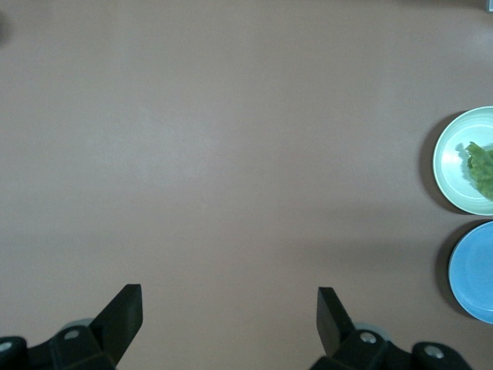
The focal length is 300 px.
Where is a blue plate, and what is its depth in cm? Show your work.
Location: (471, 260)
Endpoints: (471, 231), (471, 314)
Span in pixels = 314 - 231 = 83 px
Real span: about 15.3 cm
Depth = focal length * real span / span in pixels = 300 * 15.3 / 83 = 55.3 cm
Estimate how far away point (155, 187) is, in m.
0.579
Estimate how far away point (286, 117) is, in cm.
56.7
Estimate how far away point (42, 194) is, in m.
0.588
